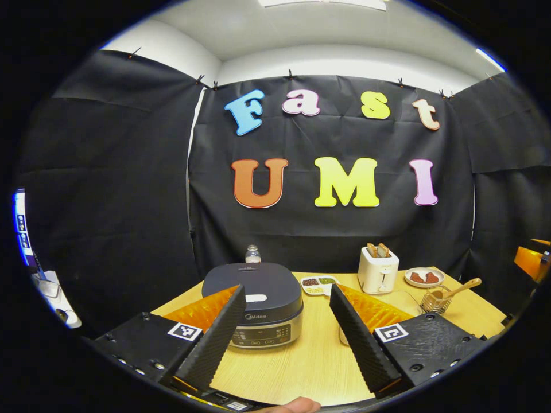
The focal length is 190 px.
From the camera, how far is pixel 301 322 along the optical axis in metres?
0.299

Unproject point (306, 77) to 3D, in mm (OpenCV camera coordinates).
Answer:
(158, -907, 852)

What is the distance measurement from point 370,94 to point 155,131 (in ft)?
3.971

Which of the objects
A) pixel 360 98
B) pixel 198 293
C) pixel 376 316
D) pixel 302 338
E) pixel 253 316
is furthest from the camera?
pixel 360 98

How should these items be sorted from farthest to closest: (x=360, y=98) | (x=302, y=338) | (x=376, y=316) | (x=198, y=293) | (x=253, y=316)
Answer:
(x=360, y=98)
(x=198, y=293)
(x=302, y=338)
(x=253, y=316)
(x=376, y=316)

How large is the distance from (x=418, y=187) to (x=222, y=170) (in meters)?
1.043

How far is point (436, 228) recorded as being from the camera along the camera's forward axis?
2.157ft

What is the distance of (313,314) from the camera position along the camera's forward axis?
43.8cm

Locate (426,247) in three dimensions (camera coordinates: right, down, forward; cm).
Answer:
(76.1, 24.1, 67.7)

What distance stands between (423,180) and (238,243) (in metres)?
1.051

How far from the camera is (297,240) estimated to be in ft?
2.871

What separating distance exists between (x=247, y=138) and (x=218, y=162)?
215 mm

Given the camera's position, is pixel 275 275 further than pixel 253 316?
Yes

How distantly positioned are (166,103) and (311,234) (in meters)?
1.156

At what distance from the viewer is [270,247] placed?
0.900 metres

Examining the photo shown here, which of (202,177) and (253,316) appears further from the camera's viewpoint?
(202,177)

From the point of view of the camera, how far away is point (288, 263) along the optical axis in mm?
882

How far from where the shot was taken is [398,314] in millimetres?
74

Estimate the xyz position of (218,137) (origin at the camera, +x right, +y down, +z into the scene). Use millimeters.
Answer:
(-341, -449, 963)

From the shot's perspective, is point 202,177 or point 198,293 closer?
point 198,293

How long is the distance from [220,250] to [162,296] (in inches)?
18.80

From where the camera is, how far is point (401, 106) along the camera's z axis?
0.720 metres

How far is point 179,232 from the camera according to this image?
91.4 centimetres
